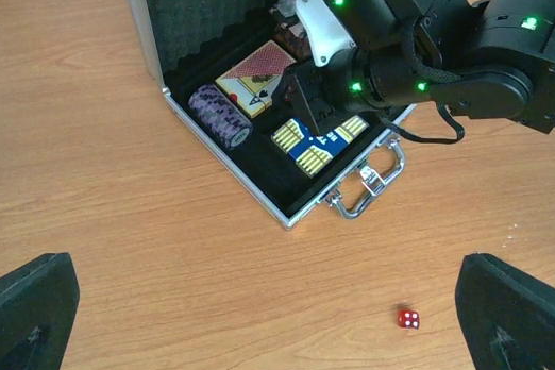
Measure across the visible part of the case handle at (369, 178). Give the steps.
Physical size ~ 3.8 cm
Opposite edges: (358, 167), (383, 192)
Size in the image = sqrt((383 - 358)**2 + (192 - 167)**2) = 35 px
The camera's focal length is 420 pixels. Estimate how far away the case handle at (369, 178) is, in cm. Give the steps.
Distance = focal length * physical size / size in the image = 420 * 3.8 / 35 = 45.6 cm
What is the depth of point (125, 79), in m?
0.522
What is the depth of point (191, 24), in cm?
42.9
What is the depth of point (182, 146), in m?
0.482
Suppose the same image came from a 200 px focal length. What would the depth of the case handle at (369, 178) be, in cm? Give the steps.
Distance = focal length * physical size / size in the image = 200 * 3.8 / 35 = 21.7 cm
